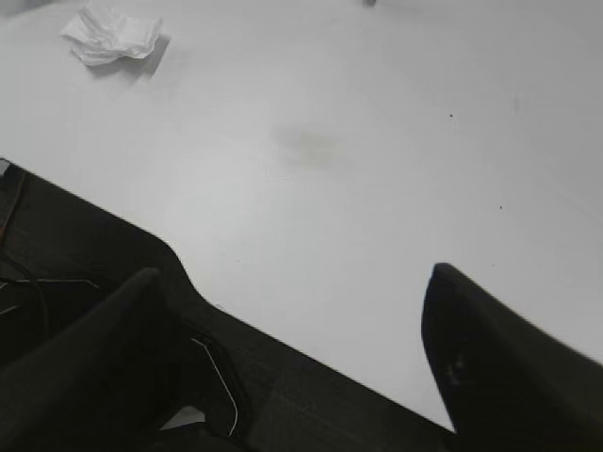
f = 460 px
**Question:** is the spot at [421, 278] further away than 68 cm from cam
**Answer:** Nope

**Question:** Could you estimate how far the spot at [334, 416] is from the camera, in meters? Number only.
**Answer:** 0.970

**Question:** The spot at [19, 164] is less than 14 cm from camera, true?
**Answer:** Nope

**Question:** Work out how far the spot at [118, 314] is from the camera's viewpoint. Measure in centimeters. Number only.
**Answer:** 9.3

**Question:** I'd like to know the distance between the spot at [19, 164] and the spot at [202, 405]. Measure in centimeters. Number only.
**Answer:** 64.1

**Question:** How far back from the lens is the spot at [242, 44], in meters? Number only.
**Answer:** 0.367

